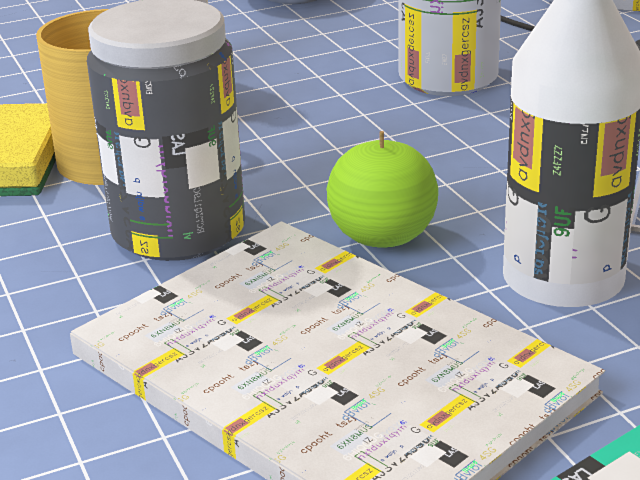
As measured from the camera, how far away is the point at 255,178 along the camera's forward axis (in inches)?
33.11

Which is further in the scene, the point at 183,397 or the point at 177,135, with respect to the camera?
the point at 177,135

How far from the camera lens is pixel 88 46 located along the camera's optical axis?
0.867 m

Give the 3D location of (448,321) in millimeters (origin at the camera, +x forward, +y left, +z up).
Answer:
(660, -68, -43)

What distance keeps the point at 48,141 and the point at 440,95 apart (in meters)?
0.295

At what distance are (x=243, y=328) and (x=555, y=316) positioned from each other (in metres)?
0.172

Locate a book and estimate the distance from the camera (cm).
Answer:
[336, 367], 62.9 cm

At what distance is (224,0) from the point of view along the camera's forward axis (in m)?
1.151

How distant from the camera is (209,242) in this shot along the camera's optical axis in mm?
746

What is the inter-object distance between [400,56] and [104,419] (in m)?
0.440

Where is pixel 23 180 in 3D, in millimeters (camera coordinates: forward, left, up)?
(824, 196, 39)

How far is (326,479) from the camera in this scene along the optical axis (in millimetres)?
556

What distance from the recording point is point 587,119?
0.636 meters

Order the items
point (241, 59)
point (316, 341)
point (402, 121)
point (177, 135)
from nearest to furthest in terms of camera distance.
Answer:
point (316, 341) → point (177, 135) → point (402, 121) → point (241, 59)

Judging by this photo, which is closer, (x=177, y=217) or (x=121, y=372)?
(x=121, y=372)

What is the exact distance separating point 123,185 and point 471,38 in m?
0.318

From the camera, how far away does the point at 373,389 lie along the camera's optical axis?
61.2cm

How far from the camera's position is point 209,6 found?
28.71 inches
